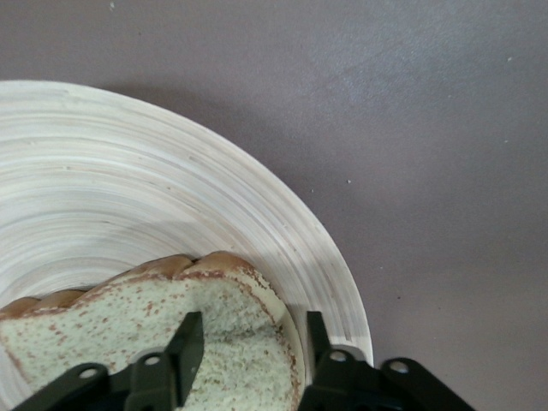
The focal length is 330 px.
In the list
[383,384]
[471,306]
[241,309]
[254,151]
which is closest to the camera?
[383,384]

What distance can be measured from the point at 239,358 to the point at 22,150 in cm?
13.5

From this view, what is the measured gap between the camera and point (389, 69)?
6.87 inches

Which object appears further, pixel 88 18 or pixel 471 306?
pixel 471 306

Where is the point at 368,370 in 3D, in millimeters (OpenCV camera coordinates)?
(32, 56, 113)

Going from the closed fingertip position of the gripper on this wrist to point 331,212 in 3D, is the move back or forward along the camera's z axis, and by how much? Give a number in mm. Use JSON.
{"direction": "forward", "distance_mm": 25}

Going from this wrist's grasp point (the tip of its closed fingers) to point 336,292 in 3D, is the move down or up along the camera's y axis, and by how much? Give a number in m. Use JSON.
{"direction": "up", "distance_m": 0.021}

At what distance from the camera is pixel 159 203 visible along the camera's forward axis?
0.508 feet

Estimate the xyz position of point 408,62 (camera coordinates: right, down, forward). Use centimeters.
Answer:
(7.0, -7.7, 17.4)

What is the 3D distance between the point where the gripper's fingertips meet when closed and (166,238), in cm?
6.2

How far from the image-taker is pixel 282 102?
0.175m

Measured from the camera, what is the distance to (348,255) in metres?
0.194

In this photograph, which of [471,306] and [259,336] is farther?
[471,306]

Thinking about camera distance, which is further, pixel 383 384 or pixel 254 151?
pixel 254 151

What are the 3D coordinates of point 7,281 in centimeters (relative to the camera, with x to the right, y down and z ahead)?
(-13.7, 3.8, 16.8)

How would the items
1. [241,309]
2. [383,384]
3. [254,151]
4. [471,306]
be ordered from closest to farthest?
[383,384] < [241,309] < [254,151] < [471,306]

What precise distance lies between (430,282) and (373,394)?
0.116 m

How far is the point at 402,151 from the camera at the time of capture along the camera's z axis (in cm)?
18.3

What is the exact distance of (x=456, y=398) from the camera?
9.2 centimetres

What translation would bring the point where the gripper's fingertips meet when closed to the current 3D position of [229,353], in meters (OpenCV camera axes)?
(-0.012, 0.011, -0.004)

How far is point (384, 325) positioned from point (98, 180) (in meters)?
0.179

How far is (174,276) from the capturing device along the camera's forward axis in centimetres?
15.3

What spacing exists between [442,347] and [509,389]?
0.058 m

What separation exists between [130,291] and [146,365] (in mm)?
51

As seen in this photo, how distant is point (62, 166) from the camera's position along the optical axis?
0.146 meters

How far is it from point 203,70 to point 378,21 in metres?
0.094

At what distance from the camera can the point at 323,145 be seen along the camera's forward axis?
0.593ft
